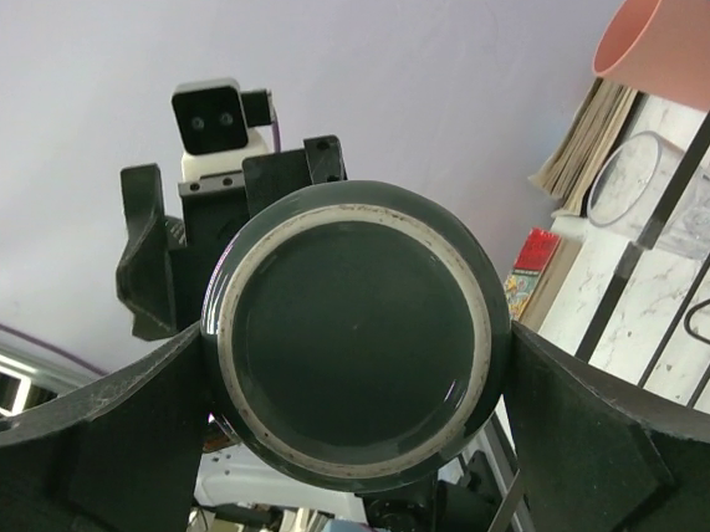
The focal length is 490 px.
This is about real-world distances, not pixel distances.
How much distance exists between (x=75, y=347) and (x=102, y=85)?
43.2 cm

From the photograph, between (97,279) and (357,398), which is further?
(97,279)

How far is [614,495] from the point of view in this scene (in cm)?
7.4

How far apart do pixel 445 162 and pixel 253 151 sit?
47.6cm

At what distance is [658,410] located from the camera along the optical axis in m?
0.08

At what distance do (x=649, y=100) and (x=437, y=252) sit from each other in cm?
59.0

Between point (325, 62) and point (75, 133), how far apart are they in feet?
1.28

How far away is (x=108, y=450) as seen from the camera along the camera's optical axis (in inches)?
3.08

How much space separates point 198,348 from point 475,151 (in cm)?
67.8

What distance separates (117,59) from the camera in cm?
70.5

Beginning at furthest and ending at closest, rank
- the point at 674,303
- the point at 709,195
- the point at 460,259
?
1. the point at 674,303
2. the point at 709,195
3. the point at 460,259

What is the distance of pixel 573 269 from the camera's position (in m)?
0.58

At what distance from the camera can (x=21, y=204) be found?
2.509ft

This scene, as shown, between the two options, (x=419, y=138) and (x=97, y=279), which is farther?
(x=97, y=279)

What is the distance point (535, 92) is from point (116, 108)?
623 millimetres

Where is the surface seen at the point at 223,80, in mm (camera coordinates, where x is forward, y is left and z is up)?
(304, 82, 116)

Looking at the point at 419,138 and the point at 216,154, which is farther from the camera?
the point at 419,138

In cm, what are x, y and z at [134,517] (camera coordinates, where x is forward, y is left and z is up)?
(8.7, 3.9, -4.5)

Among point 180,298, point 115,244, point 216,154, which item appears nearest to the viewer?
point 180,298

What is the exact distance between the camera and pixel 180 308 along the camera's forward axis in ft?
0.85

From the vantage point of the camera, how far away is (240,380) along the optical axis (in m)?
0.12

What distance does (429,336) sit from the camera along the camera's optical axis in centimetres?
12.3

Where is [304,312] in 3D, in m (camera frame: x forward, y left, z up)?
(0.125, 0.013, -0.012)
